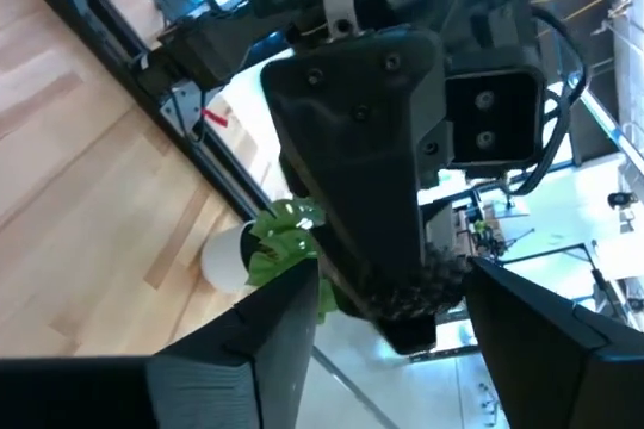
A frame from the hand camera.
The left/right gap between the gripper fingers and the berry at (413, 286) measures one millimetre to the right.
